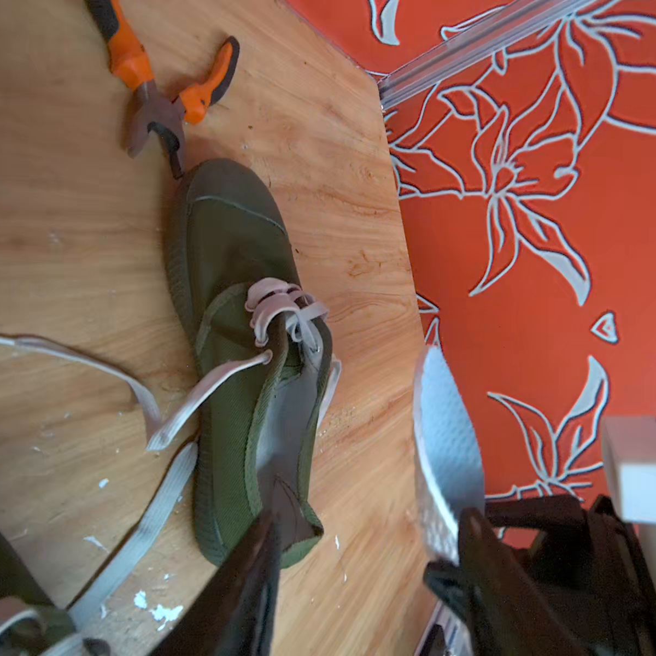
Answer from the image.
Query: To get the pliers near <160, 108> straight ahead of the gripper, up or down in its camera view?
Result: up
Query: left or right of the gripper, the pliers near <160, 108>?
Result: left
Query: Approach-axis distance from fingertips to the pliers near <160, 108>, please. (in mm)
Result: 215 millimetres
